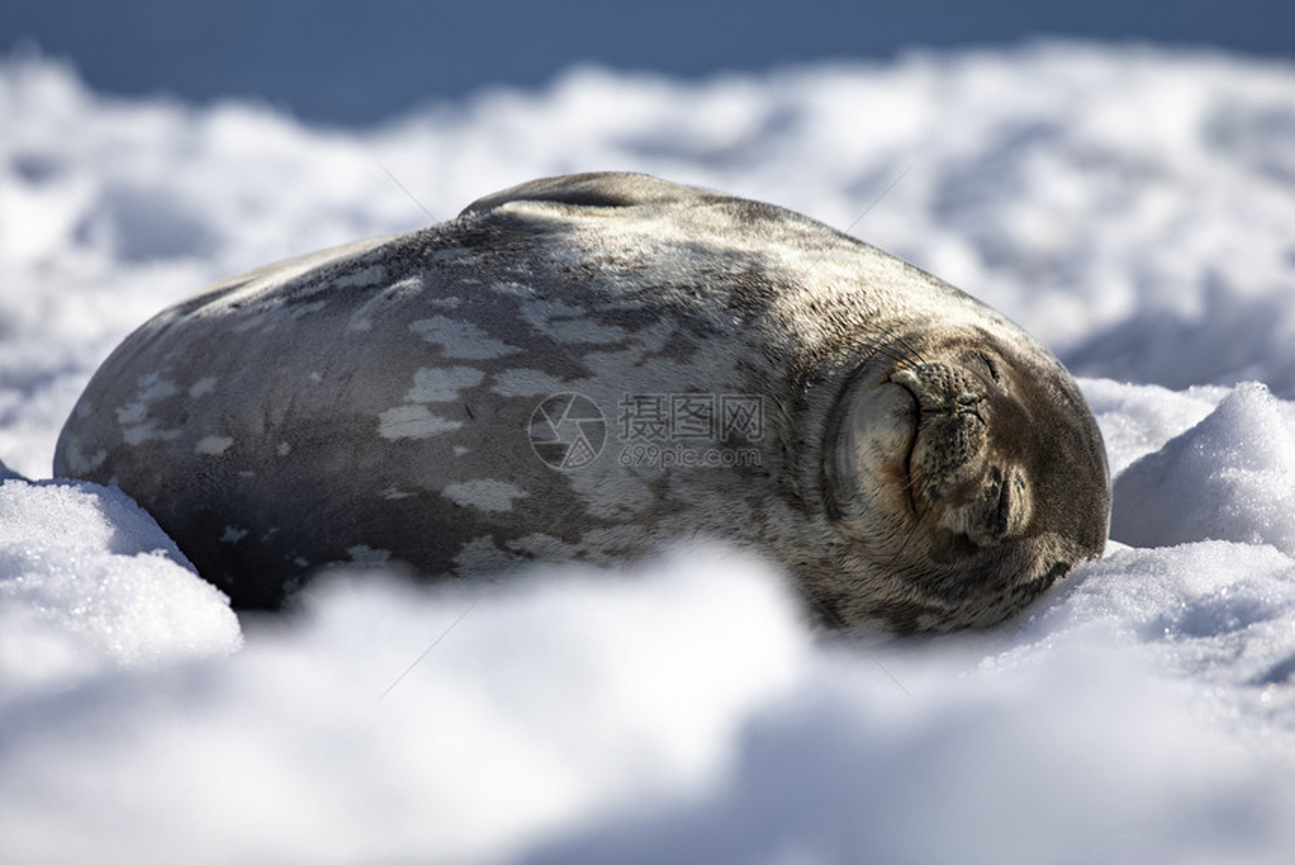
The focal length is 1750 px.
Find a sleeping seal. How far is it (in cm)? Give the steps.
Location: (604, 407)
Endpoints: (85, 392), (1093, 430)
Apparent span = √((1093 - 85)² + (430 - 392)²) = 1009 px
Actual span ≈ 145.0 cm
Distance = focal length · actual span / apparent span = 1750 · 145.0 / 1009 = 251.5 cm
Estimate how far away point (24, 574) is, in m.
2.24
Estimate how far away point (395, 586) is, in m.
2.45
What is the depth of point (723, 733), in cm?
210.0
